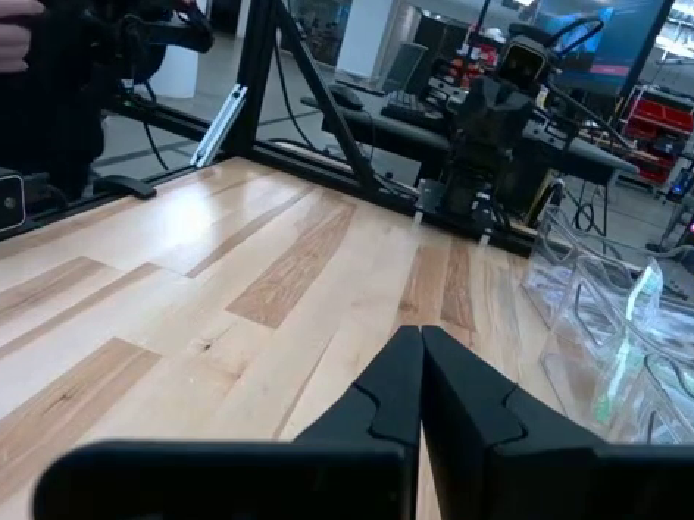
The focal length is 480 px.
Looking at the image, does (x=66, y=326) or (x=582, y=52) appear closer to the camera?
(x=66, y=326)

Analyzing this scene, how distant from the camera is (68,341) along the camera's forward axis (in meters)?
0.316

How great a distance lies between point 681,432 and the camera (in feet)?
0.795

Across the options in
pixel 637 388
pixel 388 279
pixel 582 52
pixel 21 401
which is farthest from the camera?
pixel 582 52

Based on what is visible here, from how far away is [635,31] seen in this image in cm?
84.4

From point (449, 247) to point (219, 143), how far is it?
0.367 metres

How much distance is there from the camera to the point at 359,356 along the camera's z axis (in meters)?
0.386

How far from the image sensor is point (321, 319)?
0.421 m

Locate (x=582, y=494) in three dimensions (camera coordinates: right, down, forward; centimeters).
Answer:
(1.9, 1.9, 3.7)

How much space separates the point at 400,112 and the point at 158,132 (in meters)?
0.589

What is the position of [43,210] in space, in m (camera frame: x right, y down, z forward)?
(-0.274, -0.044, 0.447)

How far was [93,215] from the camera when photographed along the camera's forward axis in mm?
474

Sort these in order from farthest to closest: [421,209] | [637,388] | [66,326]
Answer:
[421,209], [66,326], [637,388]

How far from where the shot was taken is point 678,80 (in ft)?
13.891

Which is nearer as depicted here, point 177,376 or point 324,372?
point 177,376

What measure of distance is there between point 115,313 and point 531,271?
1.606 feet

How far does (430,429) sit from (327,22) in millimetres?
5515

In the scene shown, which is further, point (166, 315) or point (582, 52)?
point (582, 52)

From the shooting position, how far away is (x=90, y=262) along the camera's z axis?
402mm

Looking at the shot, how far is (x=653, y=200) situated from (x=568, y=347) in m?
5.211

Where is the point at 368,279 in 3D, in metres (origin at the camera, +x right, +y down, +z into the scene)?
(0.024, 0.021, 0.512)

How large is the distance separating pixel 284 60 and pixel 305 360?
58.4cm

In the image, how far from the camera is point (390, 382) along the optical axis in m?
0.075
